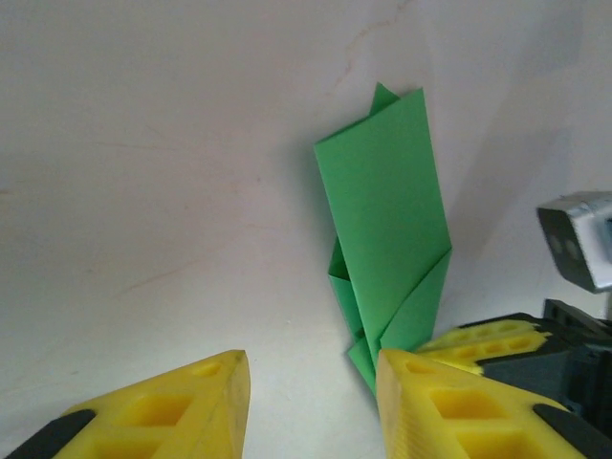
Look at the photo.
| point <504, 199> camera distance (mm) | 282 |
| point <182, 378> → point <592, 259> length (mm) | 176 |
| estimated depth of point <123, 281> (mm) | 127 |
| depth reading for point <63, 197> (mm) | 115 |
